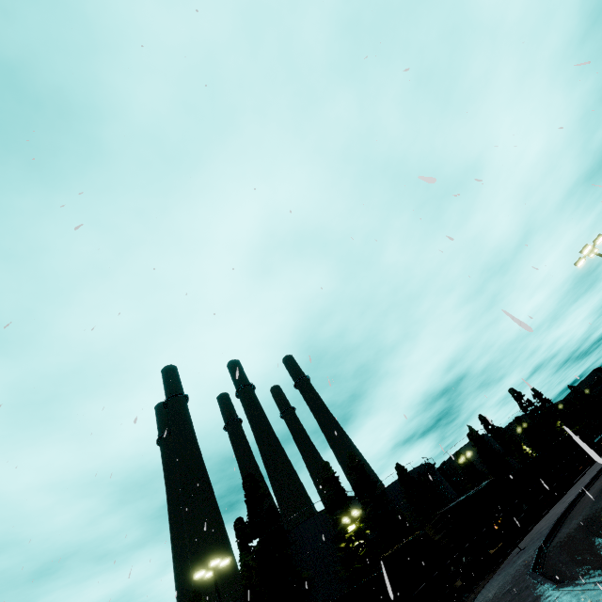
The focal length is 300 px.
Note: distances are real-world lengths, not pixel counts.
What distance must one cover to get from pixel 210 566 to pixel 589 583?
71.0 feet

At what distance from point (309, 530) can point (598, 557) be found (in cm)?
3350

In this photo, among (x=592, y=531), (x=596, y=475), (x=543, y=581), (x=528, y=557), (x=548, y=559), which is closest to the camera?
(x=543, y=581)

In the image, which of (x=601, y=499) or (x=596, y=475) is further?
(x=596, y=475)

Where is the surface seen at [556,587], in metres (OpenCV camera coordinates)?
(9.11, 10.21, 10.73)

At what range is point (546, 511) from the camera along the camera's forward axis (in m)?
33.5

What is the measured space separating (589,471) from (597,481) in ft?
42.6

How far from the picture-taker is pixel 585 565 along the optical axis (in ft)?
38.6

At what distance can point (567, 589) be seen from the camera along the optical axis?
9820 mm

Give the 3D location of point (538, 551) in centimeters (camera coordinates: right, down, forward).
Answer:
(1479, 1562, 1875)

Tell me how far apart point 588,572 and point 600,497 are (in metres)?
14.9

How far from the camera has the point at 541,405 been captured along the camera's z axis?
79.9 metres

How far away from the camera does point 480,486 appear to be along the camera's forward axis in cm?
3238

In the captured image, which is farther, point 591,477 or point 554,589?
point 591,477

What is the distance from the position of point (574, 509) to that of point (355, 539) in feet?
66.0

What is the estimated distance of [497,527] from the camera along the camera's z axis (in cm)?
2442

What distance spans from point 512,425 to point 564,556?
7420 cm

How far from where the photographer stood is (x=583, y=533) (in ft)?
52.7

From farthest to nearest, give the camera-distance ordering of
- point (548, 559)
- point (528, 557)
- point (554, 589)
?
point (528, 557)
point (548, 559)
point (554, 589)

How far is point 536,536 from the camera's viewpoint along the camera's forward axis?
23.5 metres

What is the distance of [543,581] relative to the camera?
12414mm

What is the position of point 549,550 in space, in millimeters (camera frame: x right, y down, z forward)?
(15149, 15207, 18328)

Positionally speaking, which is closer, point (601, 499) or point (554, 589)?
point (554, 589)
